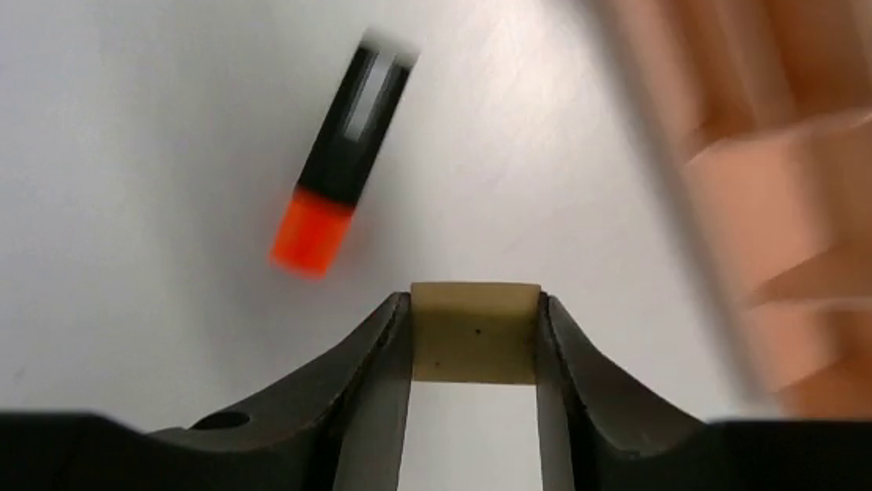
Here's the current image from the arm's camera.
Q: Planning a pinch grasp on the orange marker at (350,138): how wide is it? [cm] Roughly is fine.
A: around 3 cm
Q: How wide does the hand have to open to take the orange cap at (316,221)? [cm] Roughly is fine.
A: around 3 cm
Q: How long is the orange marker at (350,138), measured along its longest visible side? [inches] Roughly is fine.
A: around 4 in
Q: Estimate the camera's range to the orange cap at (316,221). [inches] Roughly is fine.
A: around 11 in
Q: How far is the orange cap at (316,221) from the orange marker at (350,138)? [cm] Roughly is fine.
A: around 4 cm
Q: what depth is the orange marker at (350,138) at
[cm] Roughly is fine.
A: around 26 cm
